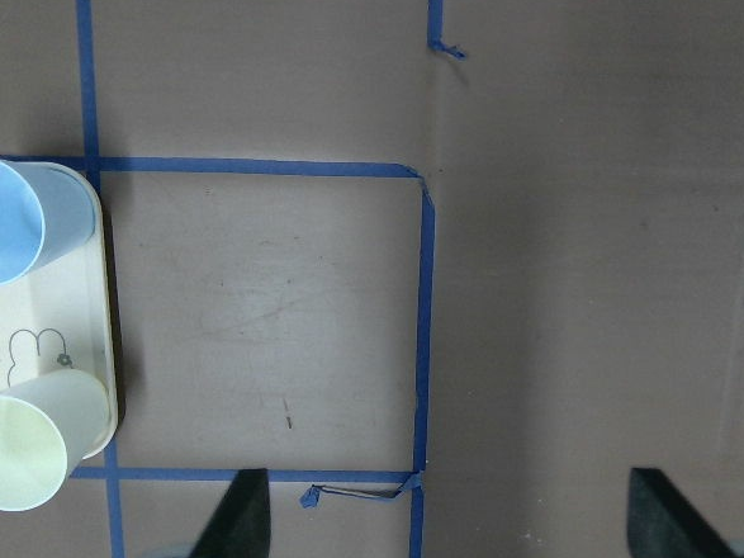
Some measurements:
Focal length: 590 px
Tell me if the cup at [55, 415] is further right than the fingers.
No.

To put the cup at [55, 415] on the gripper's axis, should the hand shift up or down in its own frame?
Down.

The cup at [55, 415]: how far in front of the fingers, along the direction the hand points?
0.202m.

